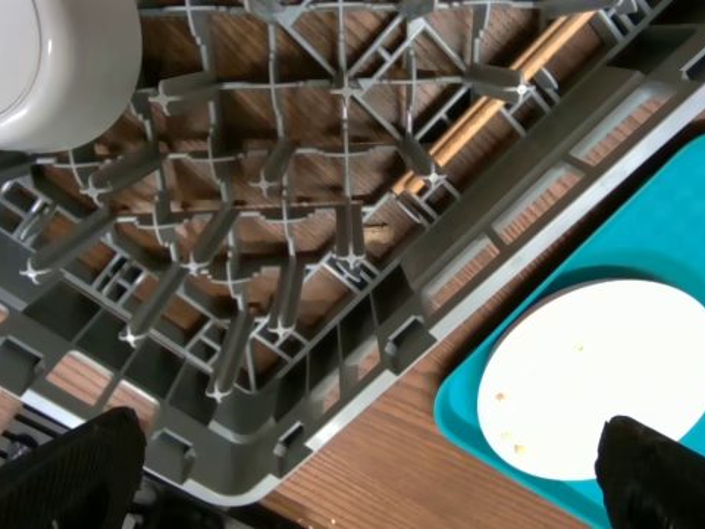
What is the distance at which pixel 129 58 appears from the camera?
0.733ft

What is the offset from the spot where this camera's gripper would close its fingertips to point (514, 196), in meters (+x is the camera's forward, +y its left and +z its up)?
(0.155, -0.083, 0.070)

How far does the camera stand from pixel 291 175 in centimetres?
29.5

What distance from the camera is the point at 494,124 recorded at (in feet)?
0.916

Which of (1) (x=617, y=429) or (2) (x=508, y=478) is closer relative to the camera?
(1) (x=617, y=429)

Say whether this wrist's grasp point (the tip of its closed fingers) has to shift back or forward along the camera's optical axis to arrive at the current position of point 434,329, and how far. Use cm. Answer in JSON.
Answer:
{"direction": "forward", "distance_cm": 13.6}

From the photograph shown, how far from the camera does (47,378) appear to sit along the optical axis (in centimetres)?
26.0

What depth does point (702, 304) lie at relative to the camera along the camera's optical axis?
34.7 centimetres

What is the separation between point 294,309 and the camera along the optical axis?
0.267 m

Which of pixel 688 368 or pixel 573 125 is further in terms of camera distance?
pixel 688 368

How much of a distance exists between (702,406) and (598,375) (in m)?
0.085

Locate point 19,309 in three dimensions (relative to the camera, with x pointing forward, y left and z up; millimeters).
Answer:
(273, 186, -25)

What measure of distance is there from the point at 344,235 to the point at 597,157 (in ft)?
0.442

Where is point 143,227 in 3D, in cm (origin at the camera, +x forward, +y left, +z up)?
(29.6, 12.7, 2.3)

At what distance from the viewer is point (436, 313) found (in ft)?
0.776

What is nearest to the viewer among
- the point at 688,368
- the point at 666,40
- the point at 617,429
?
the point at 617,429

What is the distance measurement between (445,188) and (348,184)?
60 millimetres

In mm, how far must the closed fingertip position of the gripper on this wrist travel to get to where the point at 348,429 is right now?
311

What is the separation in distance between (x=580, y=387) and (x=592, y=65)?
0.785 ft

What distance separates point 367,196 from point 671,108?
16.7 cm

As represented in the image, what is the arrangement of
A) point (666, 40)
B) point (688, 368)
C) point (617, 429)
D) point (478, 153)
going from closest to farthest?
1. point (617, 429)
2. point (666, 40)
3. point (478, 153)
4. point (688, 368)

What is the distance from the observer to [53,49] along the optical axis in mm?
183

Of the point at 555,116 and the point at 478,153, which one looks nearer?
the point at 555,116

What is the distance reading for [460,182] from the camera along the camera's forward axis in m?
0.295

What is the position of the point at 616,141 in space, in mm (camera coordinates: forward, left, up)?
(226, -129, 60)

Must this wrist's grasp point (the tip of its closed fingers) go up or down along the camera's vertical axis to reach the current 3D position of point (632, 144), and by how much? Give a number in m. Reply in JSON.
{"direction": "up", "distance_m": 0.086}

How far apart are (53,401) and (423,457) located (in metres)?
0.280
